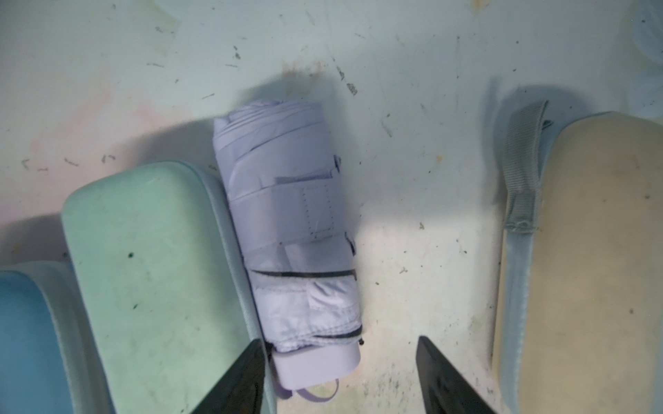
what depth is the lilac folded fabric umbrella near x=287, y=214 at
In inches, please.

~5 in

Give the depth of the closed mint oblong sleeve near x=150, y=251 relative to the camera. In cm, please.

~12 cm

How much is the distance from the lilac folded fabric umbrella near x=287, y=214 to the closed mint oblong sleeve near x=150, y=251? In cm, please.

~7 cm

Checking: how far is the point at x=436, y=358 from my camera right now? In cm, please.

~8 cm

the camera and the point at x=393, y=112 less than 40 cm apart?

yes

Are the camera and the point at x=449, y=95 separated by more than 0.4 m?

no

